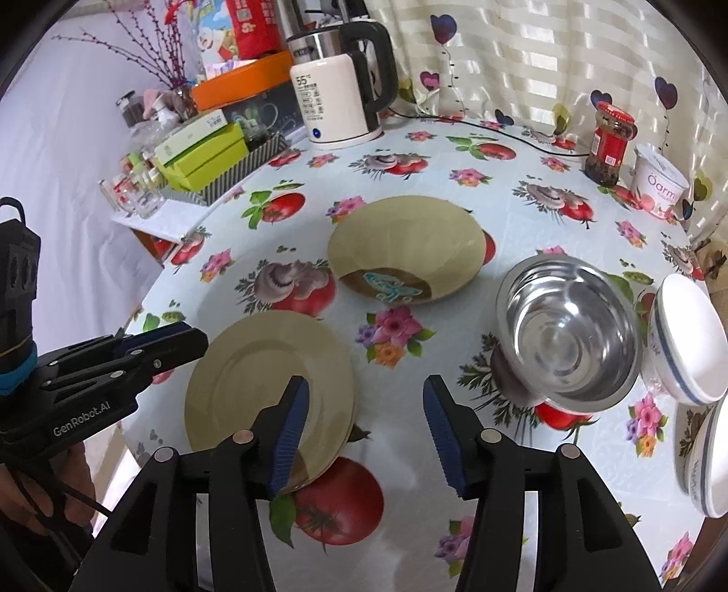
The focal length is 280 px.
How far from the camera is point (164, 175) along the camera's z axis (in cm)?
53.2

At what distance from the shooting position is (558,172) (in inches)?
12.49

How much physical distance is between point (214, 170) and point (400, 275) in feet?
1.462

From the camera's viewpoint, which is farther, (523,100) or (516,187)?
(523,100)

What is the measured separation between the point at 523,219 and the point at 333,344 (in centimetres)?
24.8

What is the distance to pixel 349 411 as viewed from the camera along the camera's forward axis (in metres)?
0.180

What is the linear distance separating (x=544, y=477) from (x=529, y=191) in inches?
13.82

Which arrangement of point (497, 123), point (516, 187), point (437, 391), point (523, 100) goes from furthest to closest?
1. point (497, 123)
2. point (523, 100)
3. point (516, 187)
4. point (437, 391)

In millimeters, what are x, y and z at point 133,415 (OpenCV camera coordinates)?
(-261, 120, 220)

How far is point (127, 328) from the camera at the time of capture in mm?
300

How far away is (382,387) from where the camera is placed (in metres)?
0.199

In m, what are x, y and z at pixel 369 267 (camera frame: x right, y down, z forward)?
(0.005, -0.038, 0.252)

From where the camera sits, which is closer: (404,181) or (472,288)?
(472,288)

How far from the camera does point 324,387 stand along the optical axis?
0.198 meters

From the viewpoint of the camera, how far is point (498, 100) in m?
0.381

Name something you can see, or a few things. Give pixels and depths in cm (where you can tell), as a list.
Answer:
- table (455, 524): 13.5 cm
- white bowl (692, 339)
- steel bowl (569, 337): 18.6 cm

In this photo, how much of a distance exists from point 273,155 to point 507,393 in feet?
1.890

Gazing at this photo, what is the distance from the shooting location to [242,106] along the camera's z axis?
0.476 m
